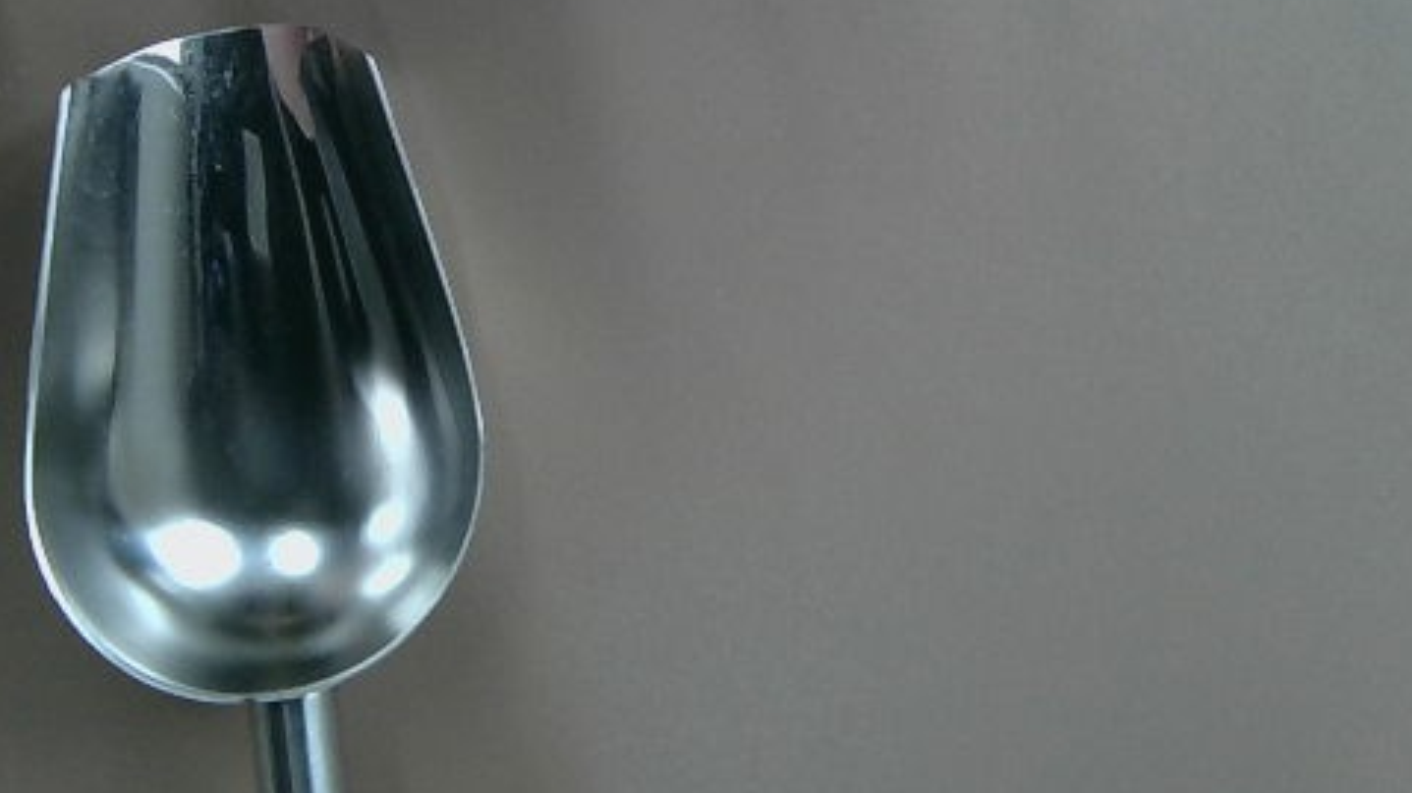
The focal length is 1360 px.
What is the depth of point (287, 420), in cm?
29.7
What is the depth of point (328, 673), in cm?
29.1
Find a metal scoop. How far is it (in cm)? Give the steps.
Location: (254, 420)
Opposite edges: (28, 496), (476, 496)
Span in the image = 476 - 28 = 448 px
Real span ~ 9.6 cm
Depth = focal length * real span / span in the image = 1360 * 9.6 / 448 = 29.1 cm
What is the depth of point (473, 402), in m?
0.303
